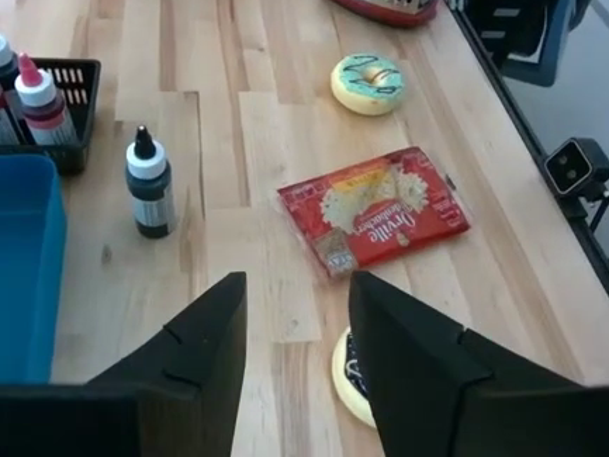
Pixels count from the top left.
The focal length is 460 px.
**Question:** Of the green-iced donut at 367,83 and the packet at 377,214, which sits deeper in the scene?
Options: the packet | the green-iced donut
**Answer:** the green-iced donut

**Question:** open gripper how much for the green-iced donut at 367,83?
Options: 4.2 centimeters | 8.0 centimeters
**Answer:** 8.0 centimeters

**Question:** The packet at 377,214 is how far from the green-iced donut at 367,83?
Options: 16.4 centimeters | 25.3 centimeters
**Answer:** 16.4 centimeters

